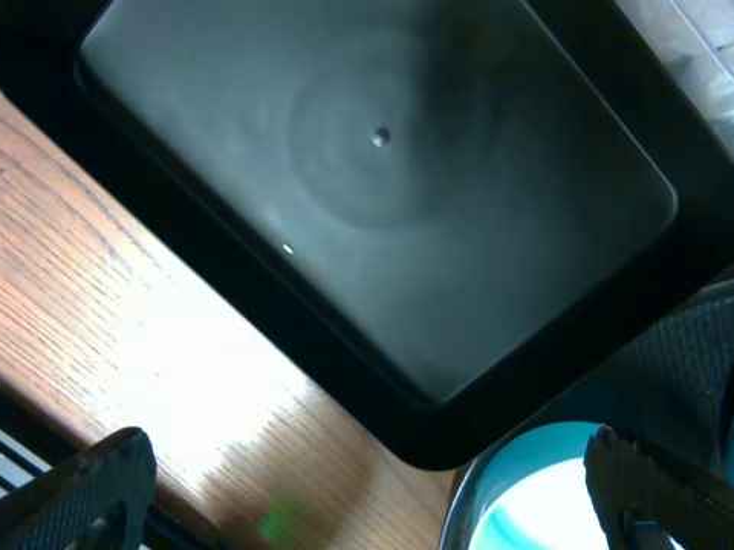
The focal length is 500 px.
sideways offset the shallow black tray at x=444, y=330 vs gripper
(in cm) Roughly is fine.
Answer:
right by 4 cm
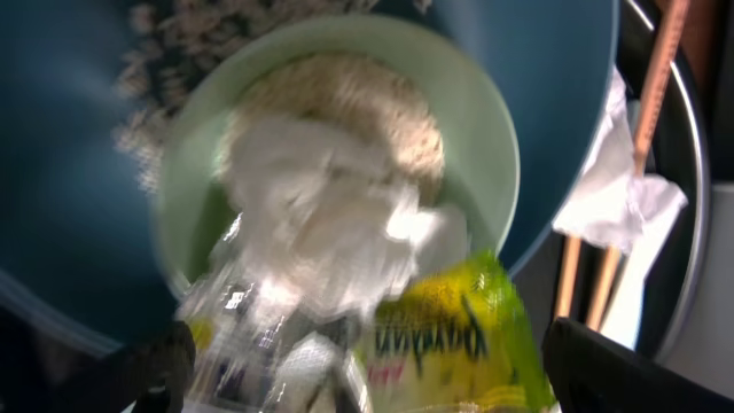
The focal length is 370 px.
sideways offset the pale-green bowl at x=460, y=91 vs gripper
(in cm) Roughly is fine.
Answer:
right by 3 cm
